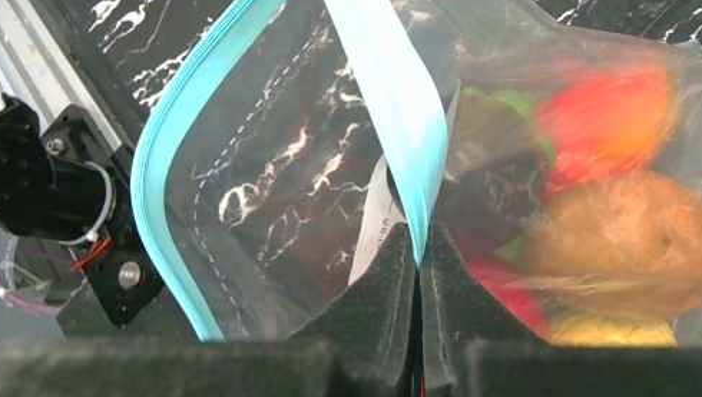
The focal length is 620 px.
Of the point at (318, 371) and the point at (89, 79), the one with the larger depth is the point at (89, 79).
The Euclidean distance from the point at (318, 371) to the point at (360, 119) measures 39.0 cm.
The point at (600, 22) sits 35.4 cm from the camera.
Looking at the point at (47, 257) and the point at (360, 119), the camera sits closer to the point at (360, 119).
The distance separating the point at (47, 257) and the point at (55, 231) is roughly 7.5 cm.
